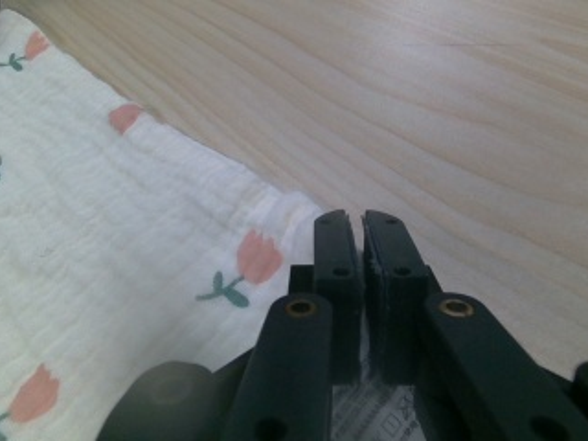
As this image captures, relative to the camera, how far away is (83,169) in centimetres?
16.6

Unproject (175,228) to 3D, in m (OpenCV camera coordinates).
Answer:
(-0.040, 0.003, 0.140)

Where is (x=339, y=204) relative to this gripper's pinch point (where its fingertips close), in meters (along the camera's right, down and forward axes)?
(-0.002, -0.014, 0.018)

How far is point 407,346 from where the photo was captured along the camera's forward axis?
0.242ft

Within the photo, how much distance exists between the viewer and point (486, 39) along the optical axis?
15.1cm

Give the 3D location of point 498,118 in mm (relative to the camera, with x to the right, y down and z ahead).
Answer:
(70, -35, 132)

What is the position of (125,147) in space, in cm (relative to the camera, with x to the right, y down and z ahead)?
(-6.8, -3.0, 16.7)

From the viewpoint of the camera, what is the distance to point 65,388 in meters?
0.121

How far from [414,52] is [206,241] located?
4.32 inches

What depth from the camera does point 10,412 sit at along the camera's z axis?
0.121 meters

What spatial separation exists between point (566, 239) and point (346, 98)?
9.0cm

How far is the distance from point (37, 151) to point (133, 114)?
4.4 cm

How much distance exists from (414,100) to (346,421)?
112 mm

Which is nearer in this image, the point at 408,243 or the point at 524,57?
the point at 408,243

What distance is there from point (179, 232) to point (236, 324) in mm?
41

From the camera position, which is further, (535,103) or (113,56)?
(113,56)

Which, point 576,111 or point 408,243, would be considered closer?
point 408,243

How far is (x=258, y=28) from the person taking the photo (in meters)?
0.189

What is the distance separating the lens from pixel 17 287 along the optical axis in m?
0.144

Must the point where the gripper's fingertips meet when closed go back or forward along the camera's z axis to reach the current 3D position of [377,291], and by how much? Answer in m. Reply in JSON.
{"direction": "back", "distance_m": 0.036}

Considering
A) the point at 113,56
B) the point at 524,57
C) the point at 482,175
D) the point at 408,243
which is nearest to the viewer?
the point at 408,243

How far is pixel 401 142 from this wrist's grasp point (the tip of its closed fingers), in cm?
4.8

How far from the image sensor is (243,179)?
144mm

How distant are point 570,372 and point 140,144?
0.538ft

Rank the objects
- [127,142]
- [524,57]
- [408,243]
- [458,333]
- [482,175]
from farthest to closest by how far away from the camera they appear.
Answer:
[127,142], [524,57], [482,175], [408,243], [458,333]

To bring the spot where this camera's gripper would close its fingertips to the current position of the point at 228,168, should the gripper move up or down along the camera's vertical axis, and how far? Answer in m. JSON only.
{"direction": "up", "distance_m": 0.028}

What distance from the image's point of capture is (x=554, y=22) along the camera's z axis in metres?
0.148
